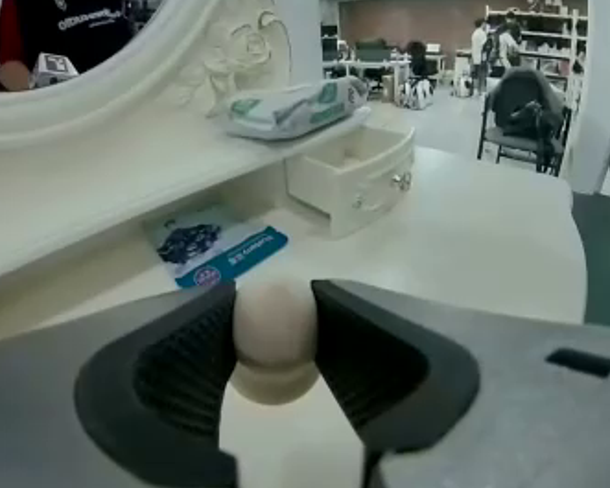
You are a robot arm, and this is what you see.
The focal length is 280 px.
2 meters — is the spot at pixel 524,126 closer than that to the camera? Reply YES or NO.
YES
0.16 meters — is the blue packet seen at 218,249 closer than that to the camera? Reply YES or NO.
NO
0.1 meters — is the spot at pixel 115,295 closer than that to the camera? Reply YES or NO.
NO
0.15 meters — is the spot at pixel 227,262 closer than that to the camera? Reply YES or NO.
NO
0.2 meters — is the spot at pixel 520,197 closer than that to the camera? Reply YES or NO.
NO
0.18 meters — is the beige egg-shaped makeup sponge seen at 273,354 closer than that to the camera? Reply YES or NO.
YES
